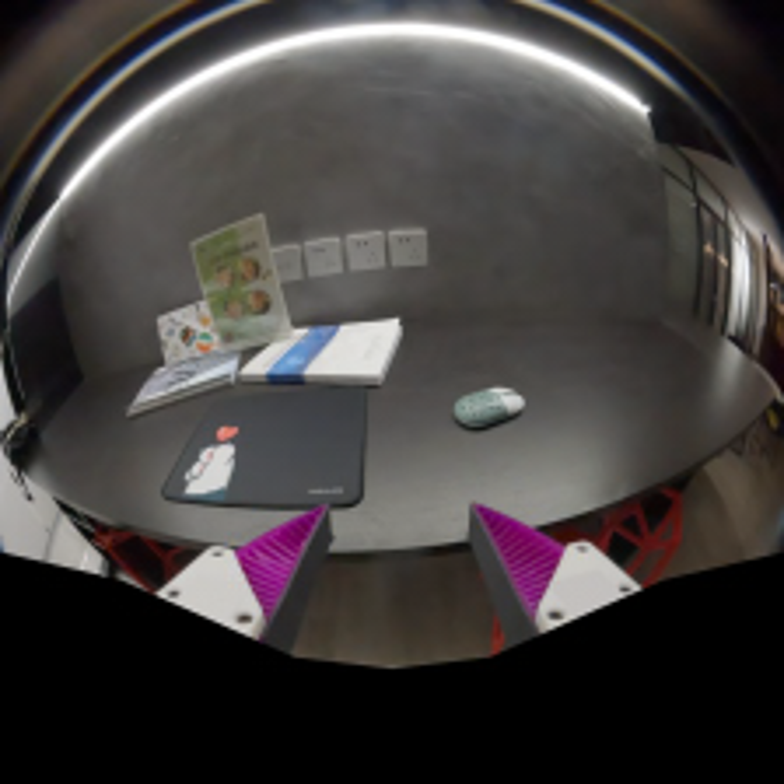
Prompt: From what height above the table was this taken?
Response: 27.1 centimetres.

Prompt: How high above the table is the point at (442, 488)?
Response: 0.0 centimetres.

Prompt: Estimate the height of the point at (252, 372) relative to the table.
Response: 2.2 centimetres.

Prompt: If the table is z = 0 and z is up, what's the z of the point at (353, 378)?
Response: 1.6 centimetres.

